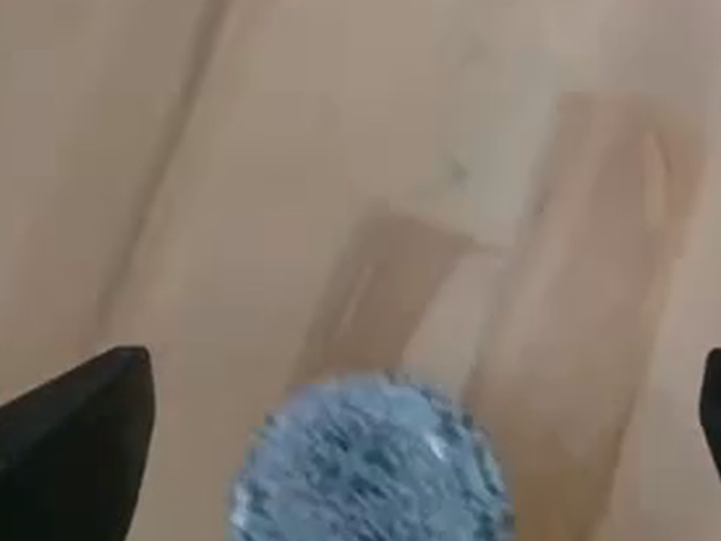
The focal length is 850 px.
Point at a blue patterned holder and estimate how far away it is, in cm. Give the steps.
Position in the image: (374, 524)
Edge pixels: (231, 522), (513, 522)
Span in the image = 513 - 231 = 282 px
Real span ≈ 6.3 cm
Distance from the camera = focal length · real span / span in the image = 850 · 6.3 / 282 = 19.0 cm
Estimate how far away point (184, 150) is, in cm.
24.2
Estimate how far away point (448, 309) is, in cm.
23.1
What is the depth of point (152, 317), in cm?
23.4
